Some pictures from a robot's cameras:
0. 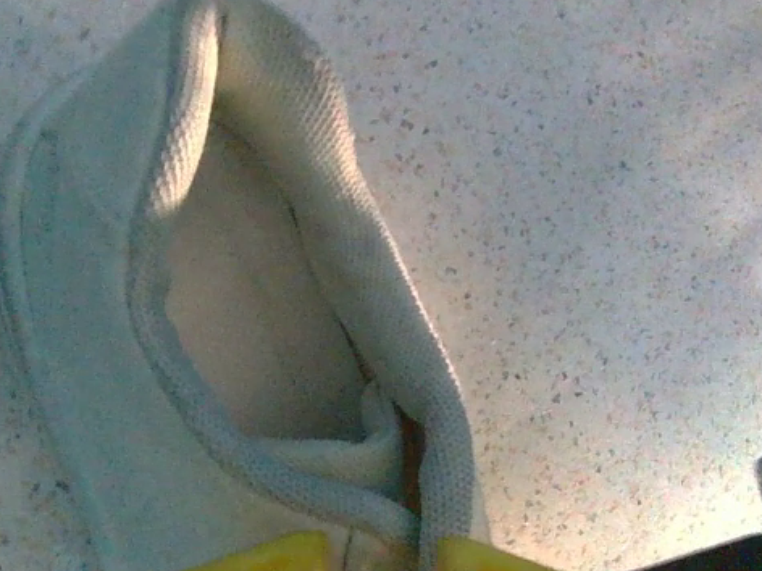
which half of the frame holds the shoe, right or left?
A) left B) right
A) left
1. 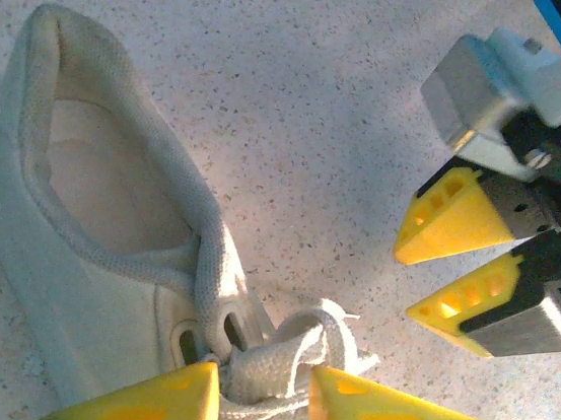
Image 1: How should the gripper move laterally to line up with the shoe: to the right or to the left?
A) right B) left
B) left
